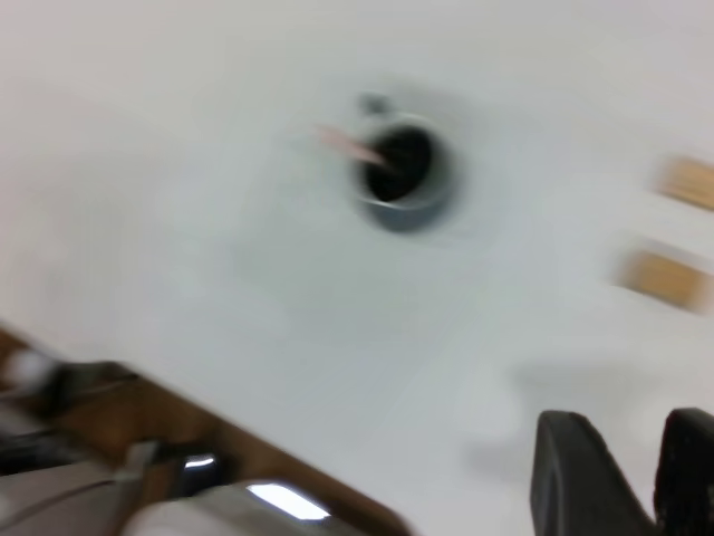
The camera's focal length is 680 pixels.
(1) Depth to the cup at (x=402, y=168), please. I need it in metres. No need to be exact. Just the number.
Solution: 0.62
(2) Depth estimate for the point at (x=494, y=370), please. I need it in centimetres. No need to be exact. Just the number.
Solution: 60
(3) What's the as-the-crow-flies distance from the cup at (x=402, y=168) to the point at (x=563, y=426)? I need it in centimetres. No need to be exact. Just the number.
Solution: 52
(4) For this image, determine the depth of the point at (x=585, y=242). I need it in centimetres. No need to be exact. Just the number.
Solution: 60
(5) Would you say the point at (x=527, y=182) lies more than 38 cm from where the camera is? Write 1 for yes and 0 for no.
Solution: 1
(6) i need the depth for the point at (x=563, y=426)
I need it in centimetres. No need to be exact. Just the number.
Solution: 12
